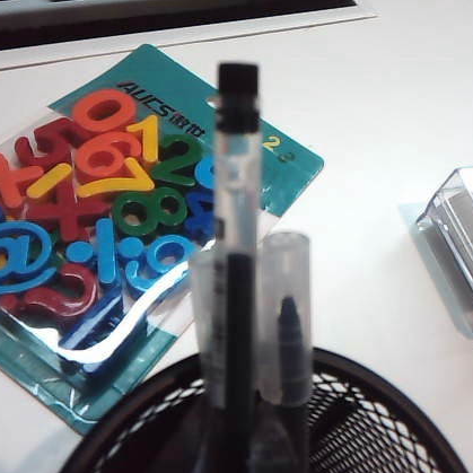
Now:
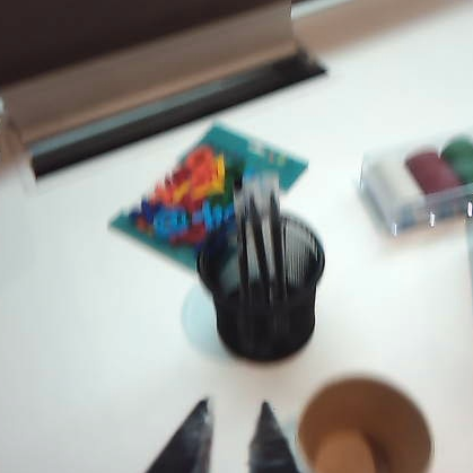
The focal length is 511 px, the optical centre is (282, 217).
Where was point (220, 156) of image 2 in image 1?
[150, 116]
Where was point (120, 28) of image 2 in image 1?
out of view
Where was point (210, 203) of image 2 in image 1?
[117, 222]
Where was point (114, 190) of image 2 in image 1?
out of view
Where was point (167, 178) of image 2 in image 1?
[19, 147]
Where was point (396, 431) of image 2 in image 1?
out of view
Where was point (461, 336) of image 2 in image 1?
out of view
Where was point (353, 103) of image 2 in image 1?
[391, 64]
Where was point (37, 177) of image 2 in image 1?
out of view
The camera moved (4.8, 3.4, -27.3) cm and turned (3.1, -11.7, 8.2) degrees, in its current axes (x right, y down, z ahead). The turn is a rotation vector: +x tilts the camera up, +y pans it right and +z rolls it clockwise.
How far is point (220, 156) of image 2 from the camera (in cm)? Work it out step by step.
Match in image 1: (150, 116)
Lens distortion: small
Without the rotation = (150, 116) rotated by (-3.1, 11.7, -8.2) degrees = (247, 159)
Disparity in x = 247 - 220 = 27 px
Pixels from centre = 247 - 282 = -35 px
Depth = (focal length · move right - pixels from centre · move ahead) / disparity = (511 · 4.8 - (-35) · (-27.3)) / 27 = (2452.8 - 955.5) / 27 = 1497.3 / 27 = 55.5 cm
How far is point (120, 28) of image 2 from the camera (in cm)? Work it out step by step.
Match in image 1: out of view, so can't triangulate
Depth by eye ≈ 60.8 cm
